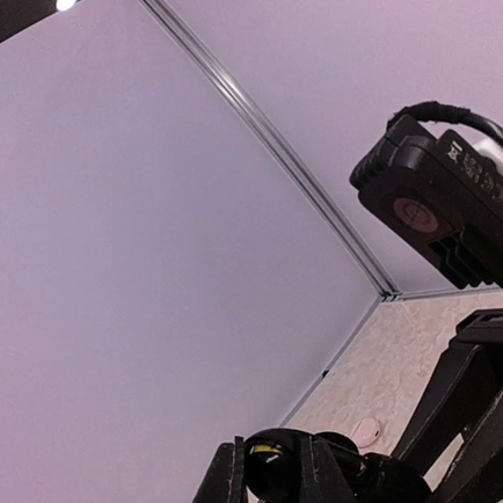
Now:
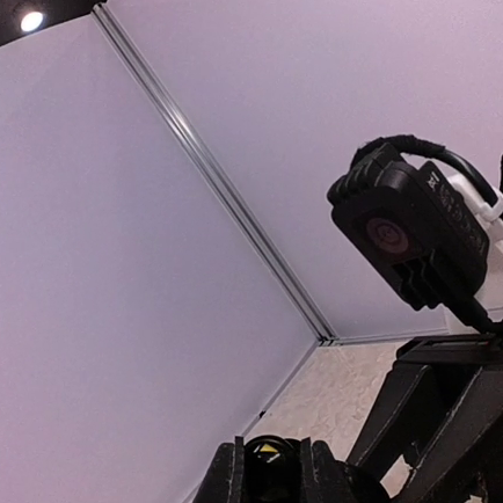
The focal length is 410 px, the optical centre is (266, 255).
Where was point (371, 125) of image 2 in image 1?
[423, 69]
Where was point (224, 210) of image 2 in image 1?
[278, 166]
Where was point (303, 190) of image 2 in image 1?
[357, 141]
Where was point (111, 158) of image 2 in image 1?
[158, 122]
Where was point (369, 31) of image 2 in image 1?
out of view
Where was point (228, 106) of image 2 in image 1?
[274, 59]
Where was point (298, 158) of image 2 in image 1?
[350, 108]
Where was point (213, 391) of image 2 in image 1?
[275, 351]
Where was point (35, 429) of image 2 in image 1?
[95, 399]
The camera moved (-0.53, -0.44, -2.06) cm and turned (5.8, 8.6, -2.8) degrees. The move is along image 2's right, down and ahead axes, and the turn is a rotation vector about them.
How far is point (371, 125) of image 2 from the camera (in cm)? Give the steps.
In image 1: (423, 69)
Lens distortion: too large to triangulate
Estimated depth ≈ 60.4 cm
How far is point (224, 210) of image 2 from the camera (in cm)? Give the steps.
In image 1: (278, 166)
Lens distortion: small
With the camera's turn undone = (278, 166) rotated by (-5.8, -8.6, 2.8) degrees = (220, 207)
Disparity in x = 220 - 224 = -4 px, too small to triangulate
Estimated depth ≈ 89.1 cm
